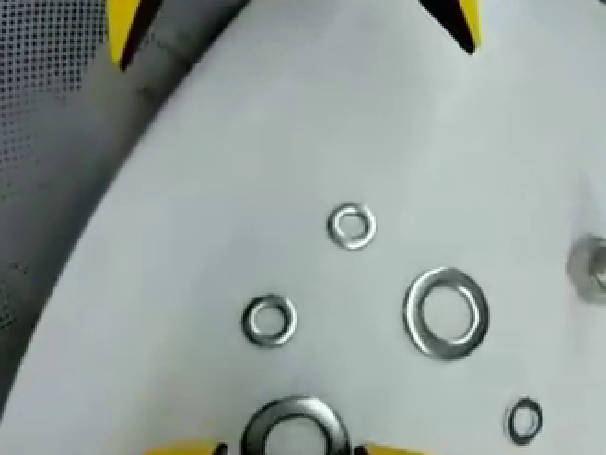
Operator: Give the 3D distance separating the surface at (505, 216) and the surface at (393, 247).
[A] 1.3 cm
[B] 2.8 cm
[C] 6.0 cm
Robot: C
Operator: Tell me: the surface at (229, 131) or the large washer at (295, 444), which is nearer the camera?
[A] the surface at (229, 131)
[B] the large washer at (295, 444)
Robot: B
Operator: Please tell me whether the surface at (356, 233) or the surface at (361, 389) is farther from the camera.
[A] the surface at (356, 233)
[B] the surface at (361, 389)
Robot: A
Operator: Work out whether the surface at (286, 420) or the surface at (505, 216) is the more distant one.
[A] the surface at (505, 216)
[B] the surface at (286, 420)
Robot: A
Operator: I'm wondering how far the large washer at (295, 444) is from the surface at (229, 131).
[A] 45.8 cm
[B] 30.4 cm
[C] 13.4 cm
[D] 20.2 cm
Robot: C
